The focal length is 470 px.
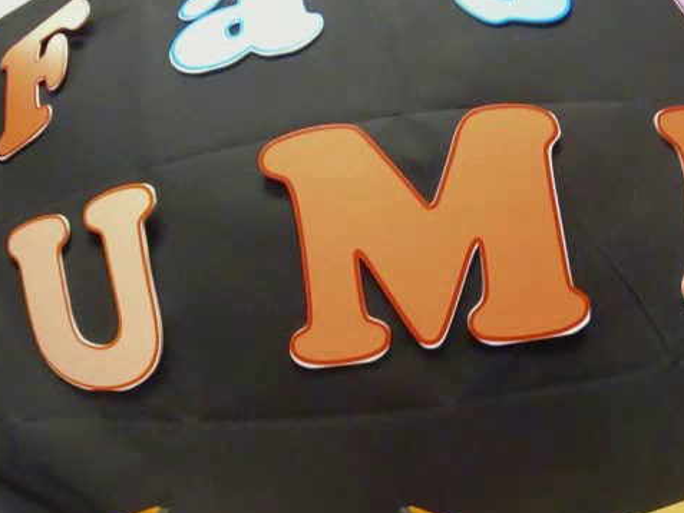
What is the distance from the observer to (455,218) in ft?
1.746

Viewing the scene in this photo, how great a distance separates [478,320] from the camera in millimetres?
523

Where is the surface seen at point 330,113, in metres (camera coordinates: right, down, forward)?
(-0.010, -0.211, 0.571)

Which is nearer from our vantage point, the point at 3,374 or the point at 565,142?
the point at 565,142

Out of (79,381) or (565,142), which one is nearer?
(565,142)

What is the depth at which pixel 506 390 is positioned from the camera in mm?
520

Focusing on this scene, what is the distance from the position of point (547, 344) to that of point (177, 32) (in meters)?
0.747

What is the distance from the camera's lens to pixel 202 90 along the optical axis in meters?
0.602

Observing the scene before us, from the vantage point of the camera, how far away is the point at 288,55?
1.926 feet

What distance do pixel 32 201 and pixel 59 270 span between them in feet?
0.514

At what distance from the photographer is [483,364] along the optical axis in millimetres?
525

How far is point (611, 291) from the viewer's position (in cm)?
50.3

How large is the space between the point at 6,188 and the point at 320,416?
695mm

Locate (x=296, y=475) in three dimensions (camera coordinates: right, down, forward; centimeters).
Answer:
(-5.7, 34.2, 56.6)

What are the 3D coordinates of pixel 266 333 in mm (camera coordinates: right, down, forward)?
(-96, 110, 569)

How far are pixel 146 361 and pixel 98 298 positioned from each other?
0.444 ft

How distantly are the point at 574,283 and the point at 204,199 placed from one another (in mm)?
483

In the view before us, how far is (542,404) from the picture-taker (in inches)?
20.37

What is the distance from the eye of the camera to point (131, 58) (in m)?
0.644

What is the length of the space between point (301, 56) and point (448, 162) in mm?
261
